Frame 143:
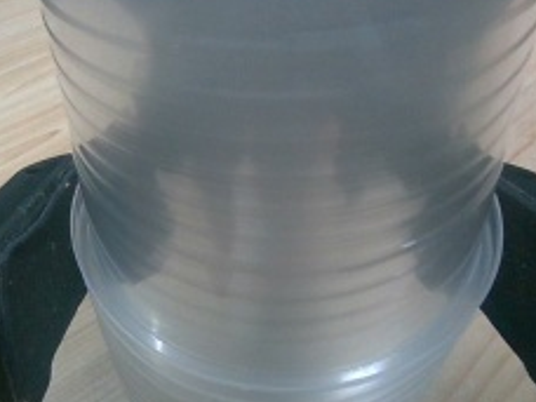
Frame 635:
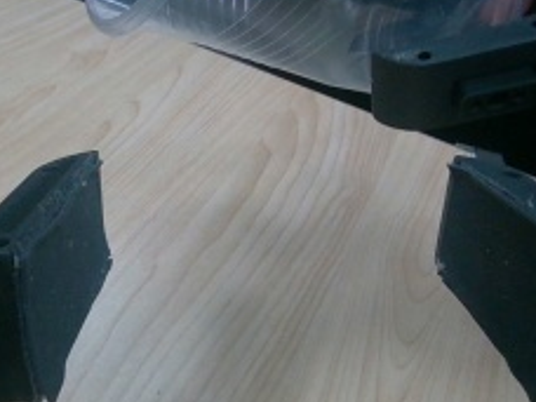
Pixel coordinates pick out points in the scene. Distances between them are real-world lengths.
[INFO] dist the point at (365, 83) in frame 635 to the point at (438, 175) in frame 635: 260 millimetres
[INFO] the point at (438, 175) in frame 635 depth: 376 millimetres
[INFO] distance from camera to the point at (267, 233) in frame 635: 300 millimetres
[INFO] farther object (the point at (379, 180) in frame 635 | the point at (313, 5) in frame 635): the point at (379, 180) in frame 635
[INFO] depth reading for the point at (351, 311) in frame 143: 86 millimetres
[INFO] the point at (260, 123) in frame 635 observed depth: 379 millimetres
